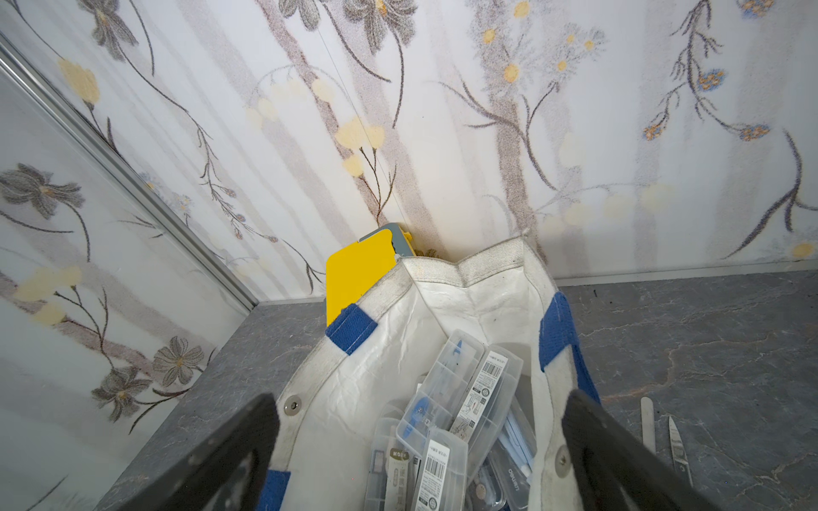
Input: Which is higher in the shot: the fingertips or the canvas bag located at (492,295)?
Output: The canvas bag located at (492,295) is higher in the shot.
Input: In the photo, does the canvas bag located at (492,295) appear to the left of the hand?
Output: Nope.
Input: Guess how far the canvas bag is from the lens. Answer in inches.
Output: Somewhere near 11.0 inches.
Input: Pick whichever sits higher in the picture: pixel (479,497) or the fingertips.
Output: The fingertips are higher in the picture.
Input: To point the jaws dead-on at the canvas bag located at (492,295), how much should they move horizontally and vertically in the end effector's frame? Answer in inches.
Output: Shift 2.9 inches to the right and 3.0 inches down.
